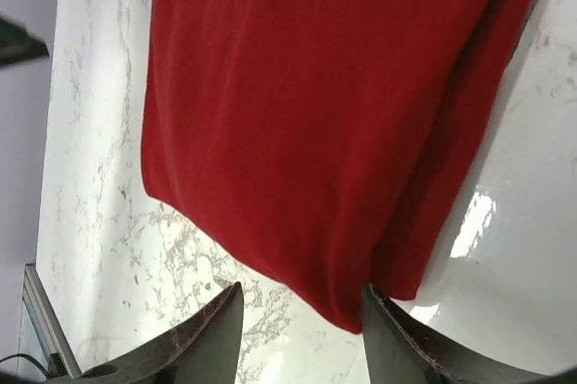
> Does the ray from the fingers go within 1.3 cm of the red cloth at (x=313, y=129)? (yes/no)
No.
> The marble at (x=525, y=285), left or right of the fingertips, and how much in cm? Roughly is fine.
right: 8
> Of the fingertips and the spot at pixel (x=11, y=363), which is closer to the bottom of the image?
The spot at pixel (x=11, y=363).
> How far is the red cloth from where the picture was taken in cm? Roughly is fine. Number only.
17
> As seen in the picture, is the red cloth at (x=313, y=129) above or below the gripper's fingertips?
Above.
